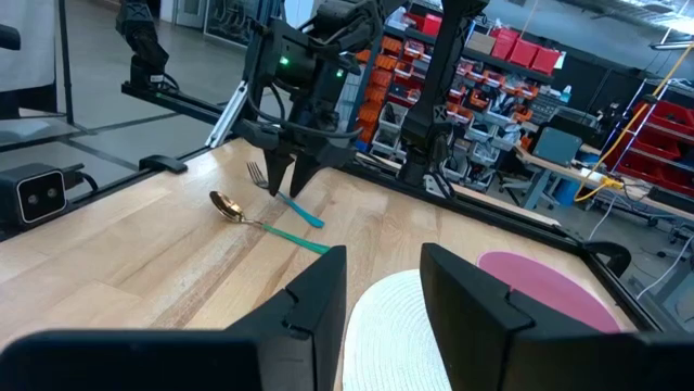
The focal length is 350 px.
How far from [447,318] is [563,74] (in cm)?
444.2

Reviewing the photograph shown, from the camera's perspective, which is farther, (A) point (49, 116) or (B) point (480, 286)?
(A) point (49, 116)

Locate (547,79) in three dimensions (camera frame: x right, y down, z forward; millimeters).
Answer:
(1151, -681, 2014)

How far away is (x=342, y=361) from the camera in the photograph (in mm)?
304

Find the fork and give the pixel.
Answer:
[259,176]

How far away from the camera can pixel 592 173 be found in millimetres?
2095

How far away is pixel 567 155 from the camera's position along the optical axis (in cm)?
213.1

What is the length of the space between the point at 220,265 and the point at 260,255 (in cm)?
4.9

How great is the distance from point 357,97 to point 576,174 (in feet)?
5.06

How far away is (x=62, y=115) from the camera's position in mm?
2578

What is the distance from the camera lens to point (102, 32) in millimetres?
4655

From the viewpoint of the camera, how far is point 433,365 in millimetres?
328

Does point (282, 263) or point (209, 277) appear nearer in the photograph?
point (209, 277)

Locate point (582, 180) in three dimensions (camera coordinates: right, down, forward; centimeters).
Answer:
(136.9, -9.6, 202.9)

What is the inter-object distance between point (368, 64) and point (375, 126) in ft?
1.48

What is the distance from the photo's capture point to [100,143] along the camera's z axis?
7.926ft

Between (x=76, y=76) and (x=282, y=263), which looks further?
(x=76, y=76)

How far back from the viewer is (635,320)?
0.52 meters
